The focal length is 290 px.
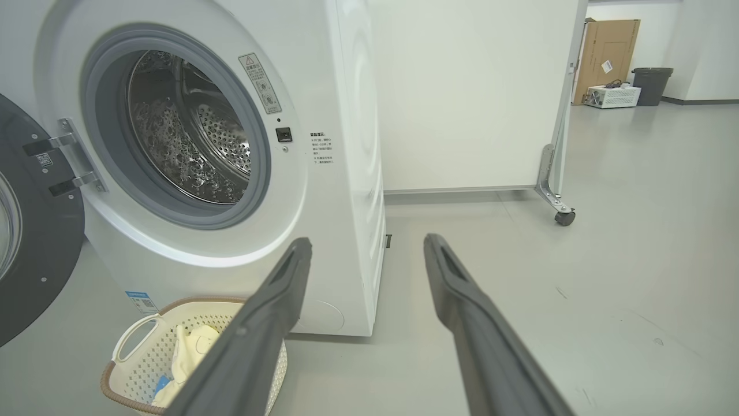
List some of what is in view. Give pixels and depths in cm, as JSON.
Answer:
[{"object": "dark bin", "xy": [651, 85], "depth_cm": 230.3}, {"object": "cardboard box", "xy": [612, 52], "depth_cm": 222.0}]

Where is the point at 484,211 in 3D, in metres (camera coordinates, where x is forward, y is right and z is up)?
(1.065, 0.433, -0.023)

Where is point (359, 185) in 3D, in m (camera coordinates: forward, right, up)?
(0.503, -0.015, 0.036)

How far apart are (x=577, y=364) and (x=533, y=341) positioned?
0.083m

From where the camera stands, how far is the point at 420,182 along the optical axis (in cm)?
109.2

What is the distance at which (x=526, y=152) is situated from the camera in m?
1.011

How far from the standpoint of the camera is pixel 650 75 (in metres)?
2.270

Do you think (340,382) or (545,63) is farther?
(545,63)

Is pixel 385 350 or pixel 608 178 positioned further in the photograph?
pixel 608 178

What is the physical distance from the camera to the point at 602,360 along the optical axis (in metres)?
0.535

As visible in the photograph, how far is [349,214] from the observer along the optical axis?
462mm

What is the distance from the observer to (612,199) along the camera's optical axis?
103.9cm

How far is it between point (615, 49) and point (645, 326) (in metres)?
2.628

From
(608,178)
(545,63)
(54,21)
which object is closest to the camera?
(54,21)

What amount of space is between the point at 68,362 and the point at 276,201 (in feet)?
2.297

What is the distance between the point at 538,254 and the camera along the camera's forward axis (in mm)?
829

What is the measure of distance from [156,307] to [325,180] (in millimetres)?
562

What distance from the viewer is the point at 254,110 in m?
0.415
